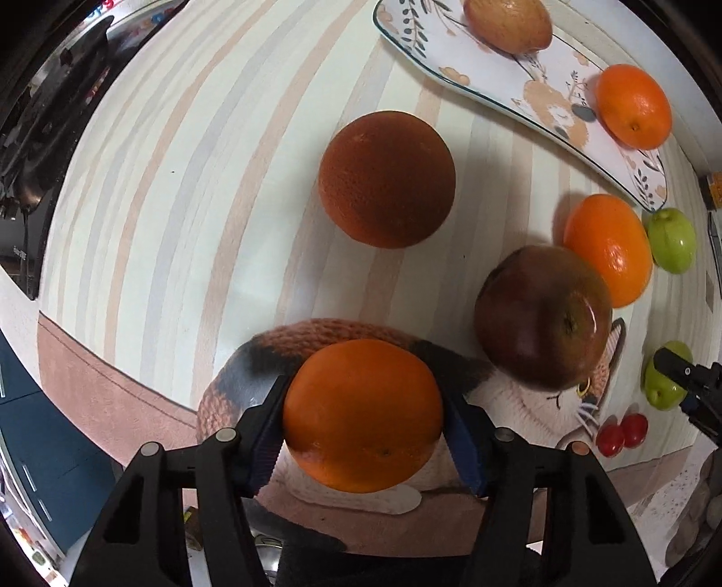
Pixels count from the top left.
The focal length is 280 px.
[request] What depth would a depth sensor at the camera report for the spot at pixel (400, 256)? No need to be exact.
[reply] 132mm
[request] Of the two, the spot at pixel (547, 319) and the spot at pixel (548, 240), which is closest to the camera?
[reply] The spot at pixel (547, 319)
[request] How far does the spot at pixel (543, 431) sit from the spot at pixel (400, 256)? No need to be exact.
[reply] 144mm
[request] In this picture, how far from the camera is the spot at pixel (543, 431)? No need to be exact.
[reply] 138mm
[request] What's nearer the camera in this picture, the spot at pixel (281, 127) or the spot at pixel (317, 449)?
[reply] The spot at pixel (317, 449)
[request] Where along the depth axis is the spot at pixel (442, 176), counting from the camera? No need to be exact.
[reply] 88mm
